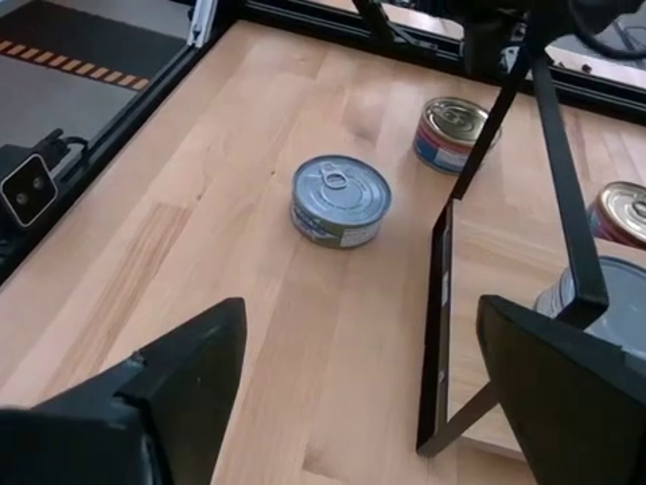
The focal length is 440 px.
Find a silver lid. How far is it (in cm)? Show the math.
Location: (342, 193)
Edge pixels: (294, 190), (389, 190)
Size in pixels = 389 - 294 = 95 px
Physical size ~ 8.3 cm
Distance from the camera = focal length * physical size / size in pixels = 440 * 8.3 / 95 = 38.4 cm
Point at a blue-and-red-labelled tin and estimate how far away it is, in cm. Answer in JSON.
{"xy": [452, 116], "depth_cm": 45.9}
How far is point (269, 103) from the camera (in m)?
0.498
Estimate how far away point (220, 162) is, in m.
0.419
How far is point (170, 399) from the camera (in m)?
0.064
